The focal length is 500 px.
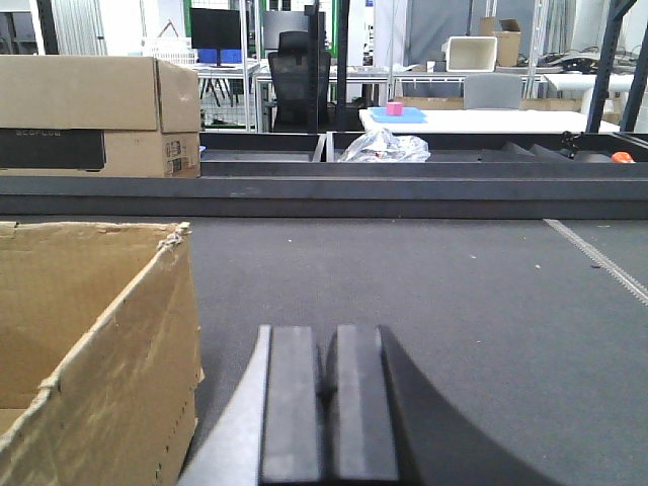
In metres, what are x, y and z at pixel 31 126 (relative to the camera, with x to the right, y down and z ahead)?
(-0.535, -0.189, 0.925)

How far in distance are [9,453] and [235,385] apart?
348mm

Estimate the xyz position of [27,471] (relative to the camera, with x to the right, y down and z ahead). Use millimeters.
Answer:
(-113, 92, 192)

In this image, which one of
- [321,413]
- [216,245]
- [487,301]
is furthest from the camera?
[216,245]

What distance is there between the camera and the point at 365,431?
8.4 cm

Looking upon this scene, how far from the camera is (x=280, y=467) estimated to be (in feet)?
0.243

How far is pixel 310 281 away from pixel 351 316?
0.354 ft

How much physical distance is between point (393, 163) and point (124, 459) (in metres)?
0.986

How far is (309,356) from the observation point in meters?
0.099

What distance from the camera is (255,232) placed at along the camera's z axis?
90.2cm

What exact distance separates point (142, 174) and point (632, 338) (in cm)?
82.4

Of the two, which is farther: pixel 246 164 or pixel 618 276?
pixel 246 164

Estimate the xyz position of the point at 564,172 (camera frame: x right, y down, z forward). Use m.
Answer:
(0.560, -0.132, 1.177)

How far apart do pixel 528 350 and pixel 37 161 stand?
2.924 feet

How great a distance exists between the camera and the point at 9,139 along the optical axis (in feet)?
3.060

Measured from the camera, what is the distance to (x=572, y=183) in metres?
0.935

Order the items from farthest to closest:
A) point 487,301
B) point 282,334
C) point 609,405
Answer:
point 487,301 > point 609,405 > point 282,334

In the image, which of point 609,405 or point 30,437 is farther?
point 609,405

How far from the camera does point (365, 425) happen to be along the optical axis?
0.278 ft

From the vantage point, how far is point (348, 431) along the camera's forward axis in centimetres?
8.2

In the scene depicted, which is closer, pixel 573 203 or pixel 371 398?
pixel 371 398

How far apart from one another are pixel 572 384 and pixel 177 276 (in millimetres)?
414

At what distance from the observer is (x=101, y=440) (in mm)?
257
